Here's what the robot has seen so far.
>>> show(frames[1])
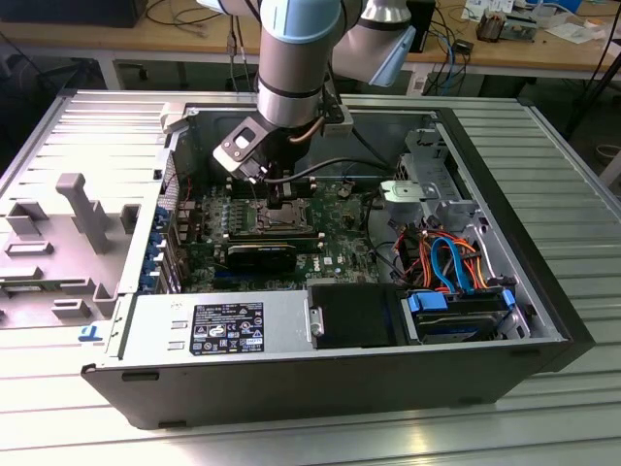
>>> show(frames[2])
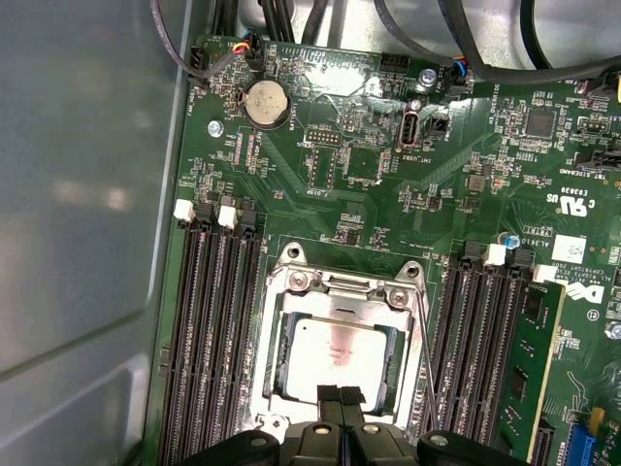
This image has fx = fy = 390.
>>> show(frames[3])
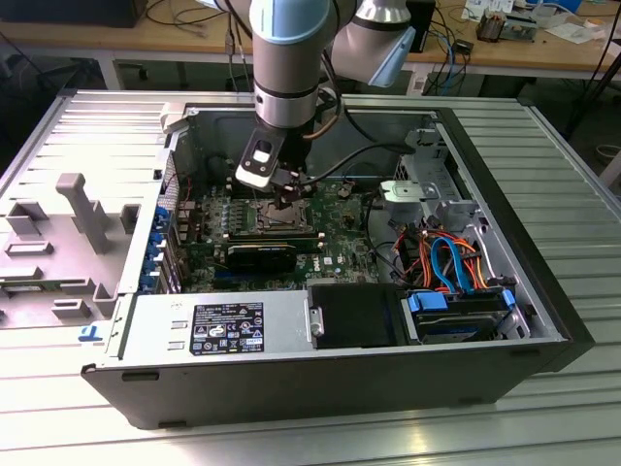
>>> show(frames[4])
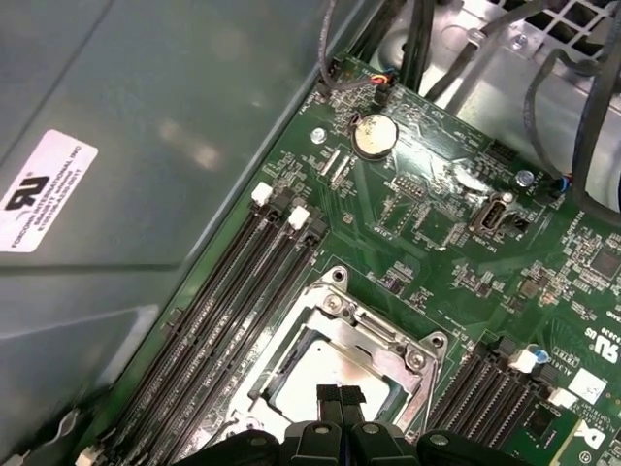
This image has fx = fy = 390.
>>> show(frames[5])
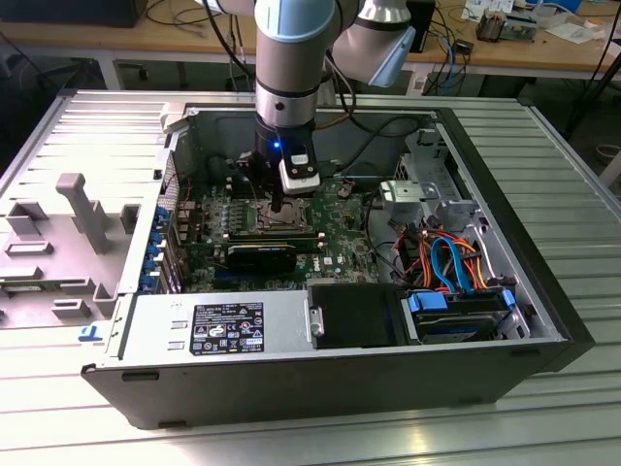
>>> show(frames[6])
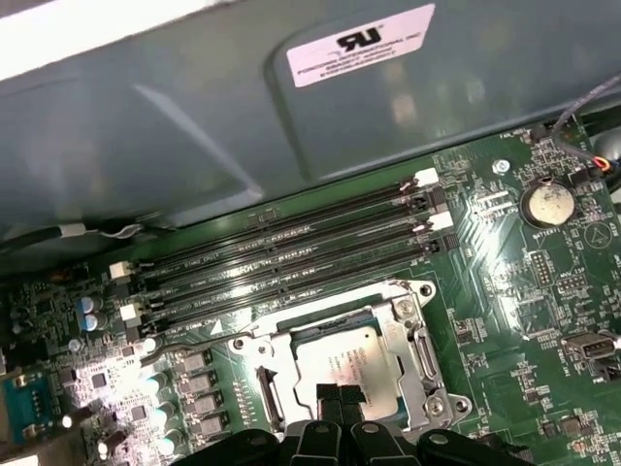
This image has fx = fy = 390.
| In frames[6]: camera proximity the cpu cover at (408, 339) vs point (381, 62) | point (381, 62) |
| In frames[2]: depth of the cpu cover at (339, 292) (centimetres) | 17.5 |
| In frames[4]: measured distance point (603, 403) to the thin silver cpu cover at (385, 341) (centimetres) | 10.3 |
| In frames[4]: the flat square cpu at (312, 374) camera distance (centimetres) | 17.6 |
